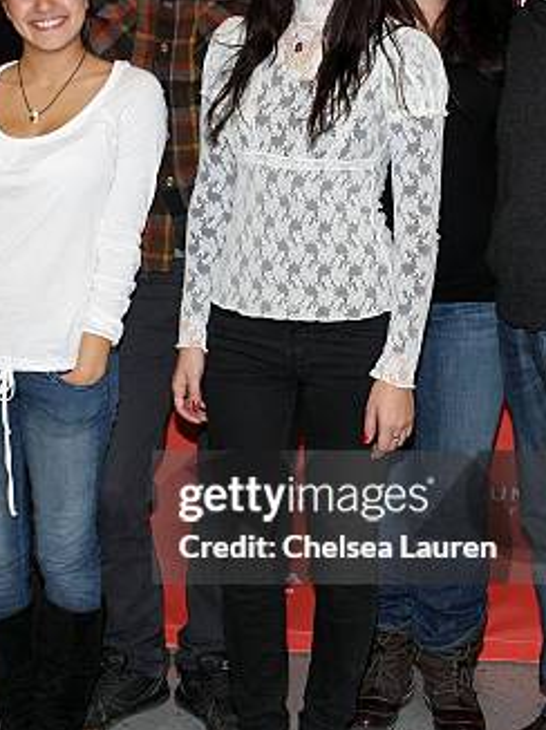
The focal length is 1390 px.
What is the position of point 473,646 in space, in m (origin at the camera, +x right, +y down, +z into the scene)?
(0.41, 0.57, 2.90)

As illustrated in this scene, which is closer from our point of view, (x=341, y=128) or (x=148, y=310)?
(x=341, y=128)

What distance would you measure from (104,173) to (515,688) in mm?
1554

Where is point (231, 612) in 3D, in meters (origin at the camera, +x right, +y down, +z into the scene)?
(-0.07, 0.43, 2.45)

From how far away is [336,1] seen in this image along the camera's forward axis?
2.23 metres

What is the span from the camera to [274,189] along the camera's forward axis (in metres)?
2.25

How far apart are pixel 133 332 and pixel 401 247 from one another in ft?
2.18

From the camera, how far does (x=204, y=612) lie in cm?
286

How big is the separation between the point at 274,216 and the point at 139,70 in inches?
14.9

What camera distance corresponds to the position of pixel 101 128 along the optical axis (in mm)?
2283

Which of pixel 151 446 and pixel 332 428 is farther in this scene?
pixel 151 446

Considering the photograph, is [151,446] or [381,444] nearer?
[381,444]

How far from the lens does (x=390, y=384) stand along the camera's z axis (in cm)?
226

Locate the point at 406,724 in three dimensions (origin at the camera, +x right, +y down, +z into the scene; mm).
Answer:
(271, 735, 2904)

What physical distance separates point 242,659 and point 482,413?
675mm

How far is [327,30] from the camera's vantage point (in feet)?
7.33

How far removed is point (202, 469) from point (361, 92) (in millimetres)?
767

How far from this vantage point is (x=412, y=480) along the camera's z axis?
9.43ft

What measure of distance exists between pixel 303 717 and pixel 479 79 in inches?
46.9

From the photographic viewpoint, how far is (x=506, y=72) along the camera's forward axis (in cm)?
247

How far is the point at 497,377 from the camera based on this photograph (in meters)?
2.71
